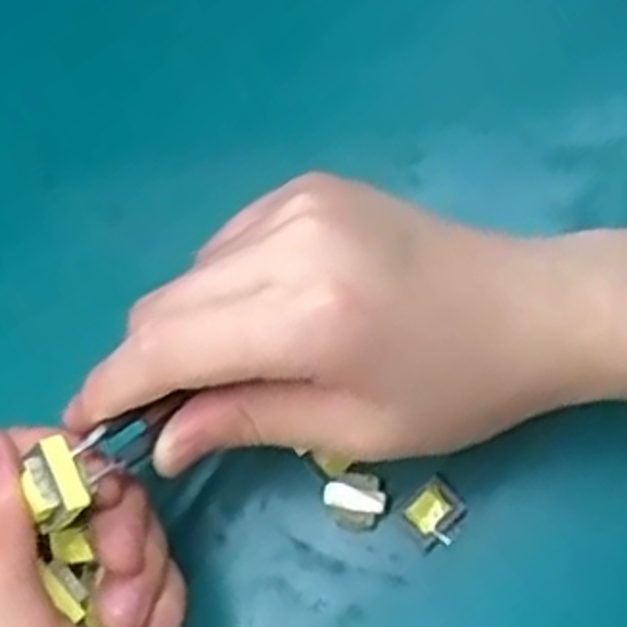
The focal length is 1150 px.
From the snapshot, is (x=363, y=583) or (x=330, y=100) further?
(x=330, y=100)

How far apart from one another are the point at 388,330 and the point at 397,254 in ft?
0.087

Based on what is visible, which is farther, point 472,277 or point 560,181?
point 560,181

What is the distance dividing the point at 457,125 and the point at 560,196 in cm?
4.6

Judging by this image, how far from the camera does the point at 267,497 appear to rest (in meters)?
0.389

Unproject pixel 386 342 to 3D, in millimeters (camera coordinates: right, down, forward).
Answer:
(18, 7, 276)

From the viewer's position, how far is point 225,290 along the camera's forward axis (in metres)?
0.284

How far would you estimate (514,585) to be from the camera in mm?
376

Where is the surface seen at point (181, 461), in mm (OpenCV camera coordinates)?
(-35, 39, 301)

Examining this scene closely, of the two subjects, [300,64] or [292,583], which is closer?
[292,583]

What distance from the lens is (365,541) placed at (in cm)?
38.3

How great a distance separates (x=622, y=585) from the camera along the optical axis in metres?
0.374

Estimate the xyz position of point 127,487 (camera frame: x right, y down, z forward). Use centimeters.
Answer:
(-5.0, 4.7, 30.8)

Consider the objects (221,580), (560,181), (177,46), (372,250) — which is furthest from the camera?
(177,46)

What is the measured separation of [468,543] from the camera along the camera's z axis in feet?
1.241

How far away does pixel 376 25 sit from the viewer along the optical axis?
437 mm

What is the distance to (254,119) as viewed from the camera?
1.475 feet

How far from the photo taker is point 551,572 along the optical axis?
1.235ft

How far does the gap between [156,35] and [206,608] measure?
0.751 ft

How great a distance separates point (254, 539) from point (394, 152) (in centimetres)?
15.0

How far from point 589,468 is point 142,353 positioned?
16.7 centimetres

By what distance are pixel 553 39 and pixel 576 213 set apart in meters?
0.066

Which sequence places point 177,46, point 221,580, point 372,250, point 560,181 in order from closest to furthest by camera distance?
point 372,250, point 221,580, point 560,181, point 177,46
